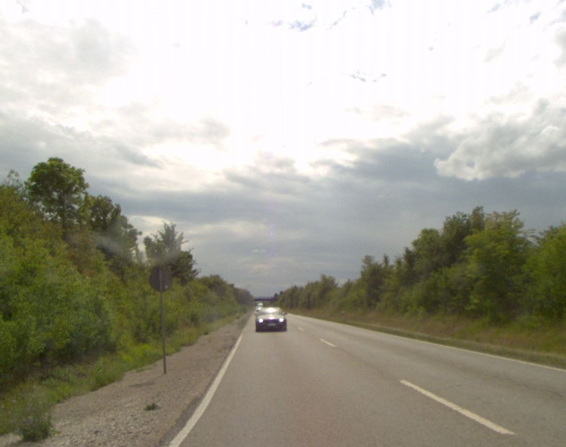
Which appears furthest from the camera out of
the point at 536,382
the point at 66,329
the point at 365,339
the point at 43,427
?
the point at 365,339

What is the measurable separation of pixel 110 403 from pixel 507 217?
2461cm

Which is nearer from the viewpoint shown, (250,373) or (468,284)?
(250,373)

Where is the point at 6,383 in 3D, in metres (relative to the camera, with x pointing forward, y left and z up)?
(8.77, 5.34, -3.08)

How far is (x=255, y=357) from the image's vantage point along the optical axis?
48.3 feet

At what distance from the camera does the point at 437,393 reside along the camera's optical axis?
26.4 feet

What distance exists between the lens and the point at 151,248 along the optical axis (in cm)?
4756

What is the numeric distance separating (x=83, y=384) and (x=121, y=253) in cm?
1952

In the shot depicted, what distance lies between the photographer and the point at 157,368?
1376 cm

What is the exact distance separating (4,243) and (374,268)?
3969 cm

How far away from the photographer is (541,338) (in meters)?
17.1

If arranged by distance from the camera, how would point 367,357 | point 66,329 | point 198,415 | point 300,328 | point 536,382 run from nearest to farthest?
point 198,415 → point 536,382 → point 66,329 → point 367,357 → point 300,328

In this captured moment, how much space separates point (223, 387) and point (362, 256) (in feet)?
175

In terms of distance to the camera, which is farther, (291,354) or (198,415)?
(291,354)

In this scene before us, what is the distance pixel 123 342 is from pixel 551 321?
52.5 ft

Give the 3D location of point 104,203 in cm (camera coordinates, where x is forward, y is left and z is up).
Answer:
(3076, 1122, 113)

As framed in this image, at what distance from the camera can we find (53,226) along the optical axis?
20.2 m

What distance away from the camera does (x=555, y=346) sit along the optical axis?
15.7 meters

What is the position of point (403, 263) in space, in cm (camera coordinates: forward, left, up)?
(4381, -1088, -383)

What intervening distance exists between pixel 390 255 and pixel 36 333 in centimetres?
4585

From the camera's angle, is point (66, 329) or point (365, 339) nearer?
point (66, 329)

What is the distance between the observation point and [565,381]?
29.3 ft

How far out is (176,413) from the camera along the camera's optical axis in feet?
23.8
